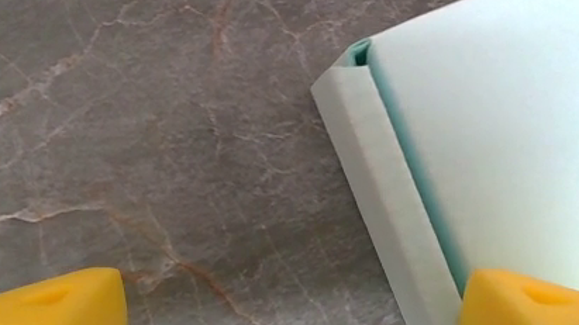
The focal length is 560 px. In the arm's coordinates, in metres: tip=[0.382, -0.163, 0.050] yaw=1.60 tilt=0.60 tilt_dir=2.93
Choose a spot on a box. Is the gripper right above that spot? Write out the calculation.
Box: pixel (576, 103)
Spot straight below the gripper: (269, 256)
Gap right in the picture ≈ 0.053 m
Gap up in the picture ≈ 0.032 m
Picture right, in the arm's axes = (cos(yaw), sin(yaw)) = (cos(1.60), sin(1.60)) = (-0.029, 1.000)
Picture up, in the arm's axes = (-sin(yaw), cos(yaw)) = (-1.000, -0.029)
Move = gap right × picture right + gap up × picture up = 0.053 × (-0.029, 1.000) + 0.032 × (-1.000, -0.029) = (-0.034, 0.052) m
Target = tip + move = (0.382, -0.163) + (-0.034, 0.052) = (0.348, -0.111) m
Length of the move = √((-0.034)² + 0.052²) = 0.062 m
Lined up (within 0.02 m)? 0.062 ≥ 0.02, so no
